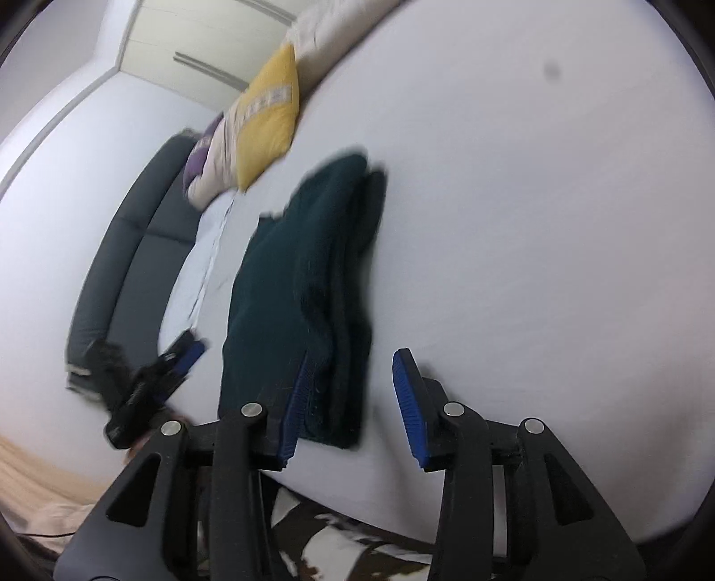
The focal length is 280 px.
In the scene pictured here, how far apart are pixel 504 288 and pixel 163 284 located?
175.5cm

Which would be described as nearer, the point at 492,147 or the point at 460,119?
the point at 492,147

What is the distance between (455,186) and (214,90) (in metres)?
2.95

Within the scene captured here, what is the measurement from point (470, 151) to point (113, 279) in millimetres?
1831

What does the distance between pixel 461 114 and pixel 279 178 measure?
0.39 metres

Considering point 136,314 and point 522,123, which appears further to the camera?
point 136,314

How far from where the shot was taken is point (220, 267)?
60.3 cm

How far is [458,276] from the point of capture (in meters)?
0.11

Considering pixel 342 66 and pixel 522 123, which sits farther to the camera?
pixel 342 66

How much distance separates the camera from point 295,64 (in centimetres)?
53.4

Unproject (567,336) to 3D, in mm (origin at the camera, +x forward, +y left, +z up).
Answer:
(67, -68, -14)

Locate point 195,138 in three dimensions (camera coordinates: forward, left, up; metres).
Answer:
(1.651, 1.187, 1.176)

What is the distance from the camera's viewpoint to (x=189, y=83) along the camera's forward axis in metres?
1.79

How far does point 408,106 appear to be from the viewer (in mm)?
194

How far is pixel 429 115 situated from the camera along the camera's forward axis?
0.545ft

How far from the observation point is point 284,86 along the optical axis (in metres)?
0.53

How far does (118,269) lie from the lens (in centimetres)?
122.9
